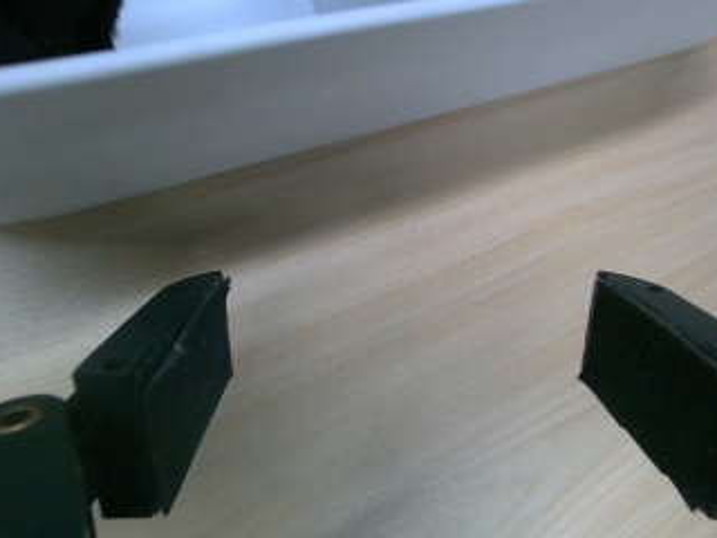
Operator: Which has the lower depth value, point 460,30 or point 630,117?
Robot: point 460,30
Operator: When you look at this picture and think about how far things are from the camera, which would you say is nearer, point 164,265 or point 507,505?
Robot: point 164,265
Operator: 10 in: is point 126,261 farther than that from the camera? (yes/no)
Robot: no
Operator: From the camera, how far is point 108,411?
Robot: around 2.5 in
Operator: Camera distance of point 90,126?
Robot: around 2.7 in
Operator: Work out how far point 630,117 is from point 507,505.
Robot: around 6.1 in
